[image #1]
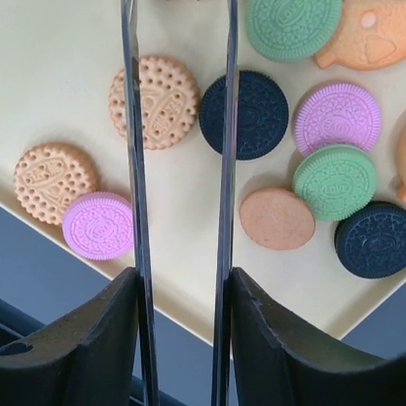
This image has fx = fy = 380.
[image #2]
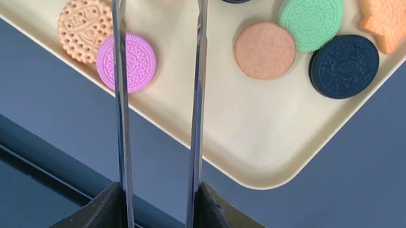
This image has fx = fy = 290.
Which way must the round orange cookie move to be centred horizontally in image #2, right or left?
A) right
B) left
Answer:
B)
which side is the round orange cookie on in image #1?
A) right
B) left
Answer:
B)
